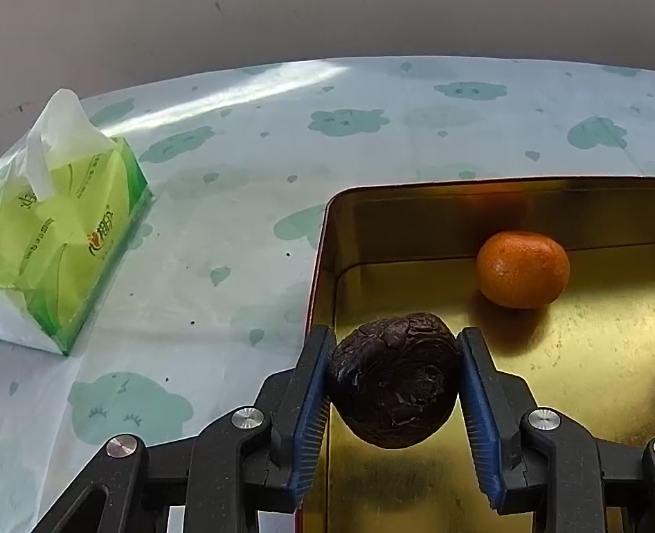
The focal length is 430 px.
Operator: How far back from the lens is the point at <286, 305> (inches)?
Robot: In camera coordinates, the point at <286, 305> has a depth of 8.2in.
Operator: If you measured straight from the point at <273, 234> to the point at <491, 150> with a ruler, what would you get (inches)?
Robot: The segment joining the point at <273, 234> and the point at <491, 150> has a length of 6.5in.
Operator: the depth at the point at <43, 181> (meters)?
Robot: The depth of the point at <43, 181> is 0.190m.
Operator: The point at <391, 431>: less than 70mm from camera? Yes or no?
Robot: no
